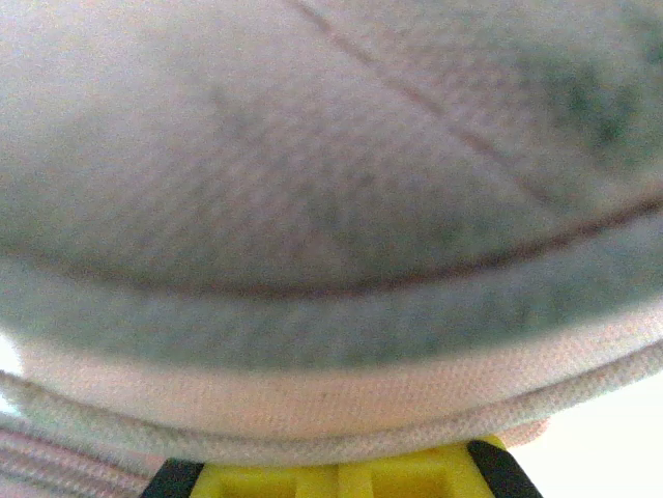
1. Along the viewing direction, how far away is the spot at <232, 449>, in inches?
Maybe 2.4 inches.
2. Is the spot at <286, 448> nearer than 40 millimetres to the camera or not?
no
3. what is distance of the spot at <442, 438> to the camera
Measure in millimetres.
Somewhere near 62 millimetres.
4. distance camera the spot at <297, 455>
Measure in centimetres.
Approximately 5.9 centimetres.
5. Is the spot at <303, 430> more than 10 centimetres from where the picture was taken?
no
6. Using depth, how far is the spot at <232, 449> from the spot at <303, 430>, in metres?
That's roughly 0.011 metres.
